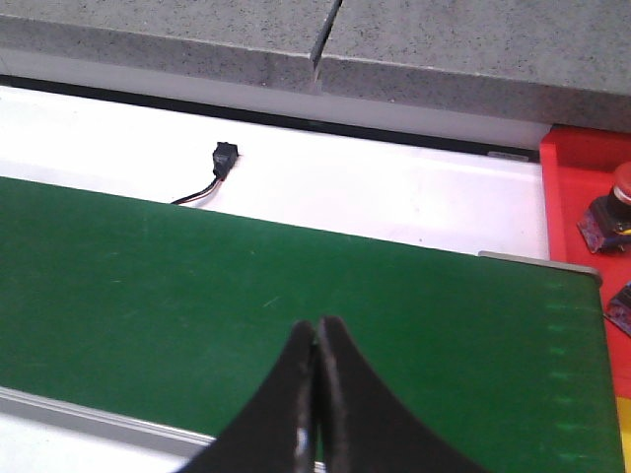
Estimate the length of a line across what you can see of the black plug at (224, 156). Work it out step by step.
True span: about 3.7 cm
Edges: (217, 177), (229, 143)
Span in the image = sqrt((229 - 217)^2 + (177 - 143)^2) = 36 px
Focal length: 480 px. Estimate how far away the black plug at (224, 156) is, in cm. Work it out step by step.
Depth = focal length * true span / span in the image = 480 * 3.7 / 36 = 49.3 cm
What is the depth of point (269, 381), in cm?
8.4
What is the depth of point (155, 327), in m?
0.300
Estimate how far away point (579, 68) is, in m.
0.409
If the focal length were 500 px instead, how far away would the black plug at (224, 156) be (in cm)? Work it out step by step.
Depth = focal length * true span / span in the image = 500 * 3.7 / 36 = 51.4 cm
